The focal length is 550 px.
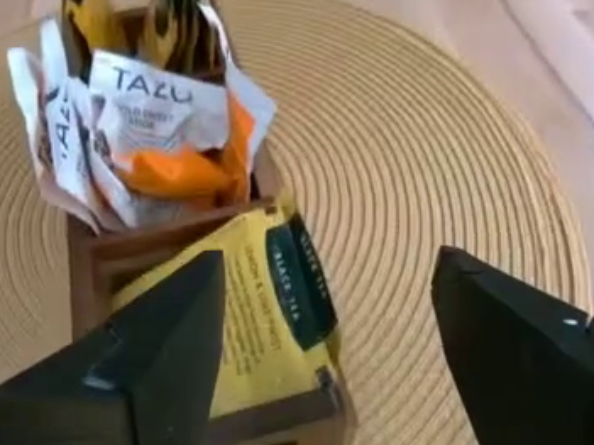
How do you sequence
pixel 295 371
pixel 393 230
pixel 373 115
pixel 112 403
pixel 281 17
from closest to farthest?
pixel 112 403 < pixel 295 371 < pixel 393 230 < pixel 373 115 < pixel 281 17

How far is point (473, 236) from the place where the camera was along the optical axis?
251mm

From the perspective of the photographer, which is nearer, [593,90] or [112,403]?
[112,403]

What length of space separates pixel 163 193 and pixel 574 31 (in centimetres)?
27.2

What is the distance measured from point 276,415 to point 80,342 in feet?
0.392

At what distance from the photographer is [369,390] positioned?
213 mm

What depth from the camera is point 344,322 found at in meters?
0.228

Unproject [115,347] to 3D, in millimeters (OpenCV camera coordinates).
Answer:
(-22, 15, 68)

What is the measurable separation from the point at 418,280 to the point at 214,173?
98 mm

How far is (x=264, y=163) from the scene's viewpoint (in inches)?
8.96

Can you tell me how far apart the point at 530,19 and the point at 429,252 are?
190 mm

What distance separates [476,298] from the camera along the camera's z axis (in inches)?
3.50

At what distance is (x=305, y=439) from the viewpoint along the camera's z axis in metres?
0.183

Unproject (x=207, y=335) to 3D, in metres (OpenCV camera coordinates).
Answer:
(-0.014, 0.018, 0.090)

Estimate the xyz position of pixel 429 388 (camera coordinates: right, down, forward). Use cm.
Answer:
(5.0, 6.3, 21.4)

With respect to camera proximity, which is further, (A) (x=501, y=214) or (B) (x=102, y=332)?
(A) (x=501, y=214)

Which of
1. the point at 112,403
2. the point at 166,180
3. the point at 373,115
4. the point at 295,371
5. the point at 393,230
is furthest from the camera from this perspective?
the point at 373,115

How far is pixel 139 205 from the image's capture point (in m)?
0.220

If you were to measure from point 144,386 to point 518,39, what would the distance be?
33.3cm

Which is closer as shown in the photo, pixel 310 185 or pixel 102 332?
pixel 102 332

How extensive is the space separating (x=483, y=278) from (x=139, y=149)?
16.4 centimetres

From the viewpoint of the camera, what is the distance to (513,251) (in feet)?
0.811

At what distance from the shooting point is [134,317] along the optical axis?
2.98 inches
